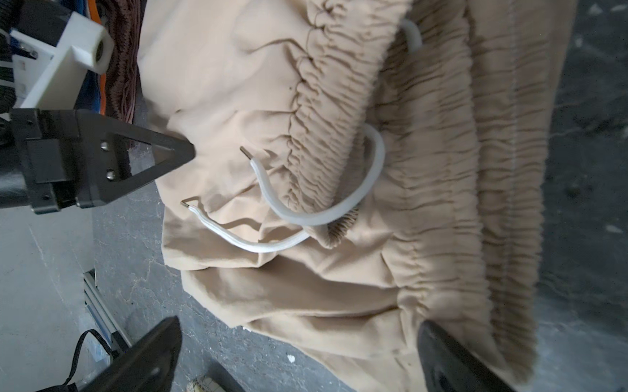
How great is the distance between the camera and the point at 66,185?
156 mm

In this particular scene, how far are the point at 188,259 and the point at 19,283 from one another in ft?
2.00

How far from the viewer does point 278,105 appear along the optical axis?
4.91 inches

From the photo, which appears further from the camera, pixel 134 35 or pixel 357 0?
pixel 134 35

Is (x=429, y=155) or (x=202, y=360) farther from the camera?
(x=202, y=360)

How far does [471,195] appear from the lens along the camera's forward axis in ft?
0.31

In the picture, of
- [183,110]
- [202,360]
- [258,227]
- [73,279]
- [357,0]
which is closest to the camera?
[357,0]

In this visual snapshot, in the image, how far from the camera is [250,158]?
5.20 inches

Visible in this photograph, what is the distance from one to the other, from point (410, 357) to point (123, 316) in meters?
0.51

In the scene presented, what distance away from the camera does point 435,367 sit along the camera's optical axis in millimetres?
88

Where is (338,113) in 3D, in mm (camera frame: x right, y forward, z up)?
(9, 96, 31)

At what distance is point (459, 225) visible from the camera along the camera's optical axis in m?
0.09

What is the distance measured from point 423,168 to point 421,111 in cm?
2.2

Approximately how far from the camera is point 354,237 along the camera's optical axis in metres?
0.12

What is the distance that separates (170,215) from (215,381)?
18.3 cm

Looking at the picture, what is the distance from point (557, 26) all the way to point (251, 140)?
134 mm

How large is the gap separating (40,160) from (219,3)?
144mm

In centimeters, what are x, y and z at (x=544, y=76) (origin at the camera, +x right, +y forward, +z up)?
(8.1, 9.0, 4.0)

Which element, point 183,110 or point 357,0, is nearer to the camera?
point 357,0

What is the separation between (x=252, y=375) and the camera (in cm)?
22.7

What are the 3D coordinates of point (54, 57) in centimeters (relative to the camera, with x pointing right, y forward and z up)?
(-19.5, 16.9, 9.8)

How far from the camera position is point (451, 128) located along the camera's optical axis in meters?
0.10

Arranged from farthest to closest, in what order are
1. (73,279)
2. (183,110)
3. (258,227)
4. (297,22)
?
(73,279)
(183,110)
(258,227)
(297,22)
